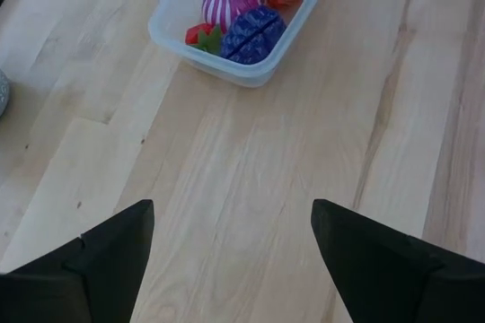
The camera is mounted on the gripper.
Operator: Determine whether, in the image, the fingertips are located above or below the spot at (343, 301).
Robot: above
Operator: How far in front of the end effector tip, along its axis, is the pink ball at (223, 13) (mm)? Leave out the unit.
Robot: 186
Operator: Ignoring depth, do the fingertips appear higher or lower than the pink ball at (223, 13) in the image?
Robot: lower
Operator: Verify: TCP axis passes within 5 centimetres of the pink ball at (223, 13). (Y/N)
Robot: N
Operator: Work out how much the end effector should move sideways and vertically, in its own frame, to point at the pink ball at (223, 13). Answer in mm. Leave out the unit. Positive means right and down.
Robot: [2, -93]
